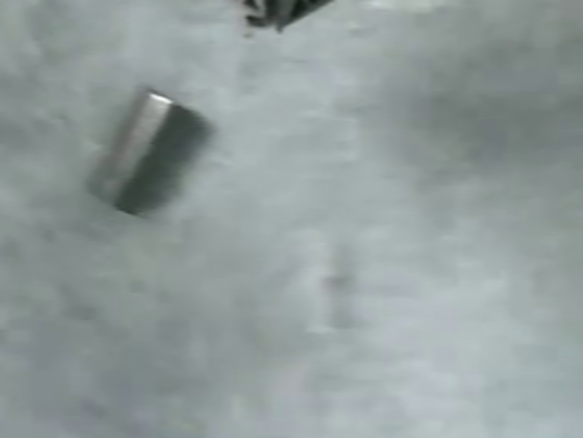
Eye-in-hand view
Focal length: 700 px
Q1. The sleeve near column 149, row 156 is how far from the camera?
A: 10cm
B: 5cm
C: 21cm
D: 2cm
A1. C

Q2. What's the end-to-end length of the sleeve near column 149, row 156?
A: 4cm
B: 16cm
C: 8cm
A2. A

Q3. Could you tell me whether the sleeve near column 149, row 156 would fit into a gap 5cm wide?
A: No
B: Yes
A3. B

